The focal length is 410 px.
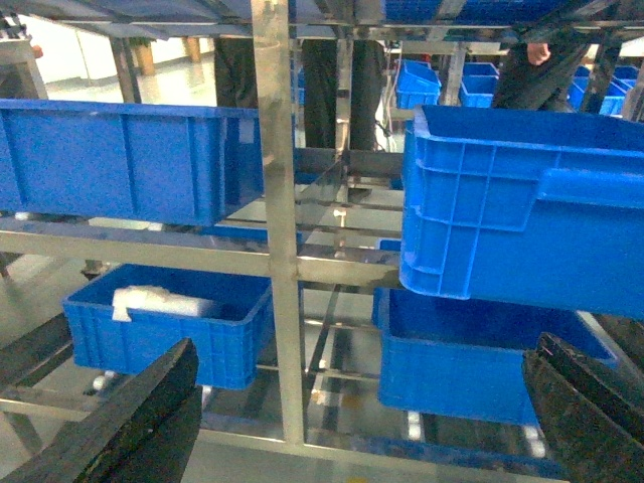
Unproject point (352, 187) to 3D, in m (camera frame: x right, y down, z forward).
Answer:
(0.061, -0.201, 1.266)

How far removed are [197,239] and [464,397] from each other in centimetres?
58.5

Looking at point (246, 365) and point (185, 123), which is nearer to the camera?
point (185, 123)

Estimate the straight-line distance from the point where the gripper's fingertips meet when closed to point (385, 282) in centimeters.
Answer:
44.2

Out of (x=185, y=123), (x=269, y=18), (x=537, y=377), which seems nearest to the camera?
(x=537, y=377)

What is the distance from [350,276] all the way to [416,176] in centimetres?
17.7

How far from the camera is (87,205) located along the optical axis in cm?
64.0

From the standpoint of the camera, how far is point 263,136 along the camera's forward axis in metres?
0.477

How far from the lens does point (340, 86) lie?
1.124m

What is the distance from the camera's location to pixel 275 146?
48.0 centimetres

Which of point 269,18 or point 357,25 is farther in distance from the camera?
point 357,25

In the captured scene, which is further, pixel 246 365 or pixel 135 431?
pixel 246 365

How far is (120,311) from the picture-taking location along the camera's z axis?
834 millimetres

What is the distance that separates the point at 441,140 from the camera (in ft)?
1.167

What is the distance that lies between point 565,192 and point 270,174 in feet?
1.038

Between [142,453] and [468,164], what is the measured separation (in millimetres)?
347

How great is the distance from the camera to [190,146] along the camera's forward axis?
57.7cm

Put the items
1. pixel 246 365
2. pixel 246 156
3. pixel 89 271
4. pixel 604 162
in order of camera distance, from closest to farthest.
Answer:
pixel 604 162 → pixel 246 156 → pixel 246 365 → pixel 89 271

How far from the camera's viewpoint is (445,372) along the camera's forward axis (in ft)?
2.551

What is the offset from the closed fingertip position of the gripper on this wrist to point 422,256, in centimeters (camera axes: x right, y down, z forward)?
(8.2, -1.9, 31.4)

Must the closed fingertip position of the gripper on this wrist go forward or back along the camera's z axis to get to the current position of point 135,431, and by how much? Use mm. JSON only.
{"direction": "back", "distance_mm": 28}

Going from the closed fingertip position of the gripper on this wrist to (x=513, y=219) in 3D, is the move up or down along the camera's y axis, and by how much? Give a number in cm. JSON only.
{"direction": "up", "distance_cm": 5.3}

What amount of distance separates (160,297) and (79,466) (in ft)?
2.777

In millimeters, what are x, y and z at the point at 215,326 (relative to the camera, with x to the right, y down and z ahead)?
(-233, 148, 809)

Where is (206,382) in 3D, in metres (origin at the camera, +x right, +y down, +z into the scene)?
(-0.270, 0.281, 0.869)

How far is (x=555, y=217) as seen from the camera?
369 mm

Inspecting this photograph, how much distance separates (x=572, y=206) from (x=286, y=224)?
0.321 metres
